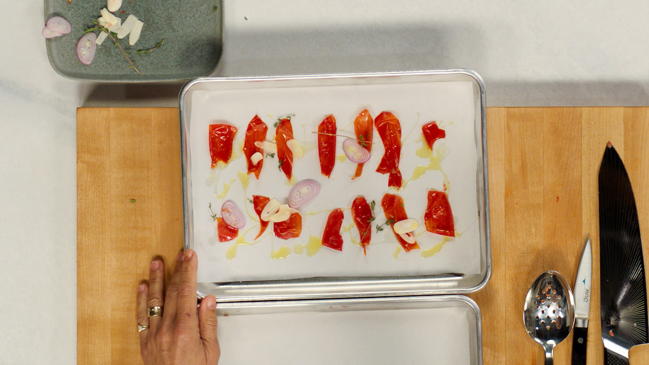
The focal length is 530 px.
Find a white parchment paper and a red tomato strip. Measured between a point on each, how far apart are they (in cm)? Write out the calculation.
White parchment paper: pixel (340, 181), depth ~ 57.0 cm
Red tomato strip: pixel (390, 147), depth ~ 56.5 cm
Gap in the image plane ~ 6.5 cm
Depth gap = 57.0 - 56.5 = 0.5 cm
Straight-line distance = sqrt(gap in the image plane**2 + depth gap**2) = sqrt(6.5**2 + 0.5**2) = 6.5 cm
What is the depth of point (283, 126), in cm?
56.7
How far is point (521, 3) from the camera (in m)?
0.652
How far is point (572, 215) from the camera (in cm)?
58.5
